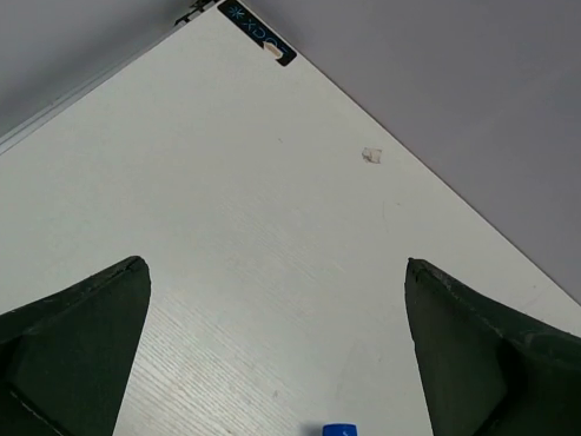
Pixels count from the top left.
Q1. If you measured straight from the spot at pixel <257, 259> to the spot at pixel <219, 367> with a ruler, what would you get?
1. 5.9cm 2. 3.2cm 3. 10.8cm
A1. 3

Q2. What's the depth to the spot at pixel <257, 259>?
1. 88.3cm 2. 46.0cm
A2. 2

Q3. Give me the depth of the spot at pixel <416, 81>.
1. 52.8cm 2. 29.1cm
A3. 1

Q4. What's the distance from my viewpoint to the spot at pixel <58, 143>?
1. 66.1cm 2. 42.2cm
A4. 2

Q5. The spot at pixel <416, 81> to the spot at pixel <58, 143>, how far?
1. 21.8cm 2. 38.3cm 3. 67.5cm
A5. 2

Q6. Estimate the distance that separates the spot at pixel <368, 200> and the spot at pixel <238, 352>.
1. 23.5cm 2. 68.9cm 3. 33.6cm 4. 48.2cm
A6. 1

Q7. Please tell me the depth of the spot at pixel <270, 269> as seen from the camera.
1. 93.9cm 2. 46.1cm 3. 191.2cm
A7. 2

